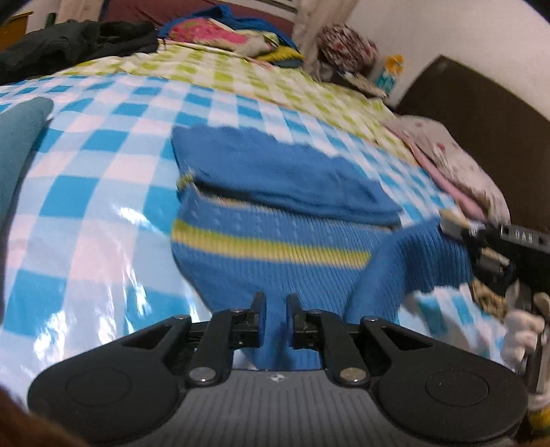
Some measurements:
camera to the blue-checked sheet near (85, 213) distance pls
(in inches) 7.3
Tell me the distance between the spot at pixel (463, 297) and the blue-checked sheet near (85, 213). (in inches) 21.9
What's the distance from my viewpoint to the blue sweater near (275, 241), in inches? 10.3
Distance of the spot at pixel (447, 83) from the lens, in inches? 42.4
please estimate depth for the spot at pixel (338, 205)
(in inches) 12.5
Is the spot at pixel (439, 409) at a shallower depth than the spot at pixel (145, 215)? yep
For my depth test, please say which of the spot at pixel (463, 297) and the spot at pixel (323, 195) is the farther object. spot at pixel (463, 297)
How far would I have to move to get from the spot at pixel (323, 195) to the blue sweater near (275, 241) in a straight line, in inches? 3.8
